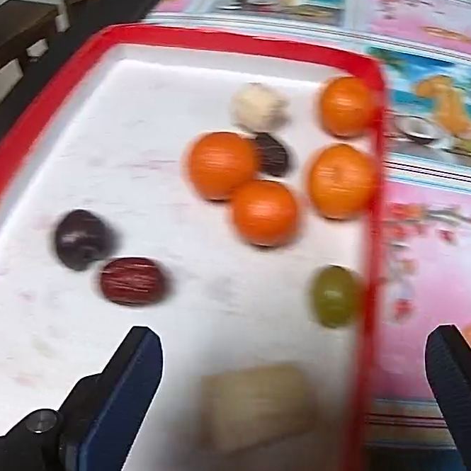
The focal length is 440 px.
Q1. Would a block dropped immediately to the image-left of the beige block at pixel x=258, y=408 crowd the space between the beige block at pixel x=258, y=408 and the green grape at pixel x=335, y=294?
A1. no

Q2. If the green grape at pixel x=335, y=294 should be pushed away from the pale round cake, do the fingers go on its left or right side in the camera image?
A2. left

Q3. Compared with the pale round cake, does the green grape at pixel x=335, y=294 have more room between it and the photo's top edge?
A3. yes

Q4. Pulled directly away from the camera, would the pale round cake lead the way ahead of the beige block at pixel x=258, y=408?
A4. yes

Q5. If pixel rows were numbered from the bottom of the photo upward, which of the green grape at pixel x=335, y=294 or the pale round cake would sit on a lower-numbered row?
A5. the green grape

